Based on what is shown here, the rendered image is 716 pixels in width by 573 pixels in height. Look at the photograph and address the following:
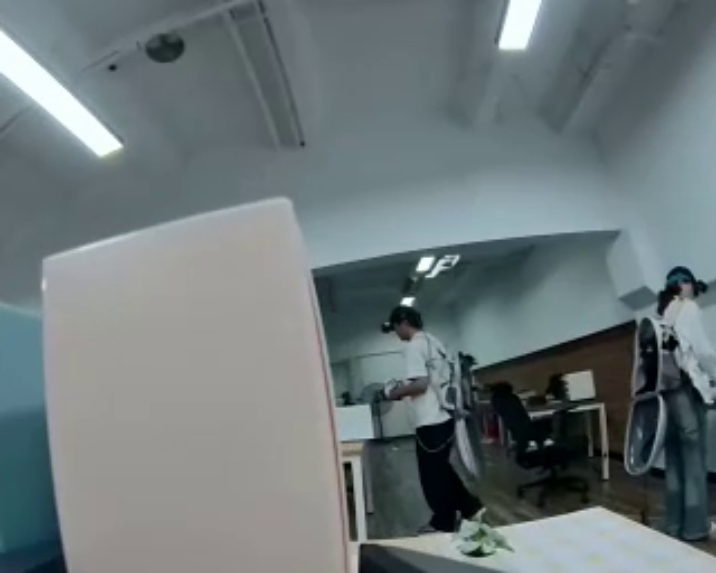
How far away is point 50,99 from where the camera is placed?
4.266ft

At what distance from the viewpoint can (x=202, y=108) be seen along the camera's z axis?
2.624 m

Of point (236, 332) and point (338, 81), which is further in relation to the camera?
point (338, 81)

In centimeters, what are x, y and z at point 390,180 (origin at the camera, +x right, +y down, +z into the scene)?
(28.9, -88.4, 302.0)

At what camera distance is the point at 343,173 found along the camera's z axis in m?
3.038

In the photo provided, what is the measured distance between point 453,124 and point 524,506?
323.7cm

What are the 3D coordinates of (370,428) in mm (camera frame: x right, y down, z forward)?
(122, 935, 2212)

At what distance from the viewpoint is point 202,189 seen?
2988 mm

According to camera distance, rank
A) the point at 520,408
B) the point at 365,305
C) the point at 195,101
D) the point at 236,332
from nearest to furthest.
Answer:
1. the point at 236,332
2. the point at 195,101
3. the point at 520,408
4. the point at 365,305

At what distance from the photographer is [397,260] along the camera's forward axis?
115.13 inches

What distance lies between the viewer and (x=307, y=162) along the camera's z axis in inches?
120.76

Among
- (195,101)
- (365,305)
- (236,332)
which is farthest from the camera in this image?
(365,305)

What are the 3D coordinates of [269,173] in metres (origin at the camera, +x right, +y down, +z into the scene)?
(-0.733, -1.034, 3.033)

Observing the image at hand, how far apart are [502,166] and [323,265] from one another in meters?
1.778

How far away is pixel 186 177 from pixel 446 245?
93.61 inches

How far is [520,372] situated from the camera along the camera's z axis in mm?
5162

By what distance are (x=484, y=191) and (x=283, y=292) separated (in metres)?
3.217

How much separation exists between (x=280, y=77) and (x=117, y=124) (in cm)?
143.1

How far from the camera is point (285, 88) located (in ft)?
8.180

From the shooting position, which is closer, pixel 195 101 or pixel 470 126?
pixel 195 101

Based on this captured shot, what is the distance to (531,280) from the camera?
4.734 meters

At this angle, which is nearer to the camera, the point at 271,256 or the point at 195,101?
the point at 271,256

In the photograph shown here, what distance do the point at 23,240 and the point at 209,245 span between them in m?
4.837
